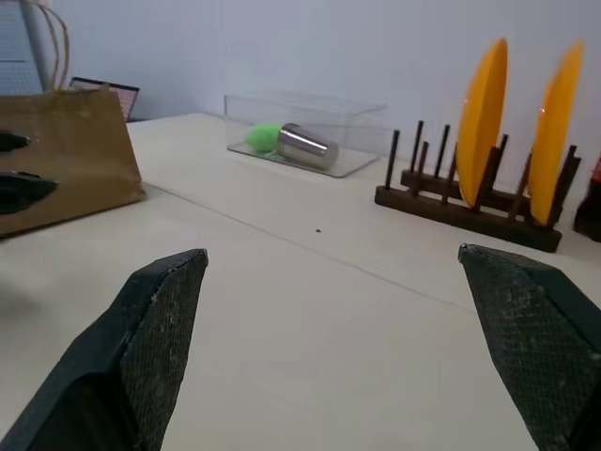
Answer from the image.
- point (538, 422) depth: 69 mm
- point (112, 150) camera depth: 397 mm
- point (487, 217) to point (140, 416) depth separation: 322 mm
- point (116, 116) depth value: 399 mm
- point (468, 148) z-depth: 351 mm
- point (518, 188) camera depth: 364 mm
